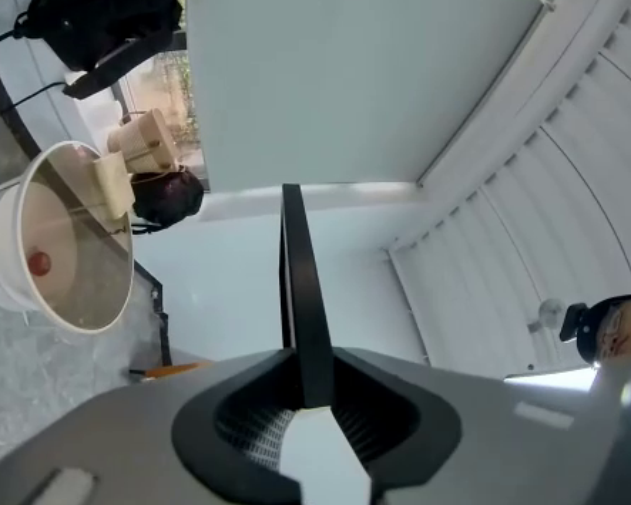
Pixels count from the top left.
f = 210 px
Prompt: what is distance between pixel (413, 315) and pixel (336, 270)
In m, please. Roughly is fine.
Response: 1.1

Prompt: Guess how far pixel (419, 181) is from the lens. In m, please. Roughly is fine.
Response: 1.8

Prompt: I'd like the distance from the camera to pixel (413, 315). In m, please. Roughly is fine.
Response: 2.3

